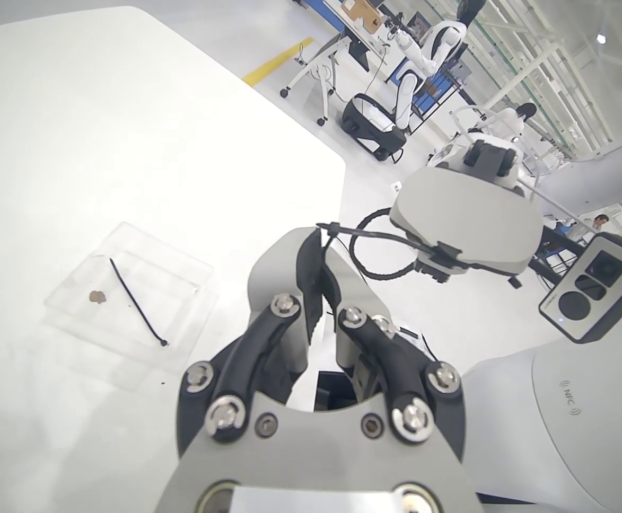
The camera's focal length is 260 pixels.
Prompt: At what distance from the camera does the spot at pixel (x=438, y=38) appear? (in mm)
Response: ~1942 mm

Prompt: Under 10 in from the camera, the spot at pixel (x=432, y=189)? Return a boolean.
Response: true

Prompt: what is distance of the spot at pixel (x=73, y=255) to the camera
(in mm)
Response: ~233 mm

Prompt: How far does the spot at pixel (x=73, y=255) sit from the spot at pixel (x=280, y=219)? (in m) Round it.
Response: ~0.26 m

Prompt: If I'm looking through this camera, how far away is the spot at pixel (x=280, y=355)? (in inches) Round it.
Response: ~3 in

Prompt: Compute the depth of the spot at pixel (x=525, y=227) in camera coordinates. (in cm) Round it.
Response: ~9 cm

